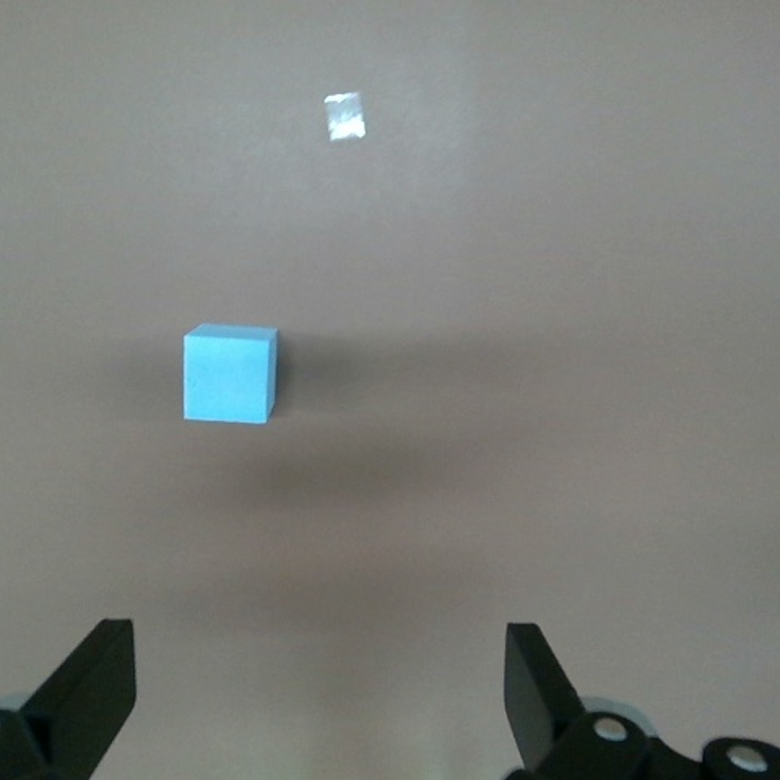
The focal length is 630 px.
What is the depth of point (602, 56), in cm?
44.7
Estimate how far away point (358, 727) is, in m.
0.605
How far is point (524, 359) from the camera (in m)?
0.509
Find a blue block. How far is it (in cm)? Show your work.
Position in the image: (229, 358)
Endpoints: (184, 371), (275, 375)
Size in pixels = √((275 − 184)² + (375 − 371)²) = 91 px
Actual size ≈ 6.3 cm
Depth = focal length × actual size / size in pixels = 630 × 6.3 / 91 = 43.6 cm
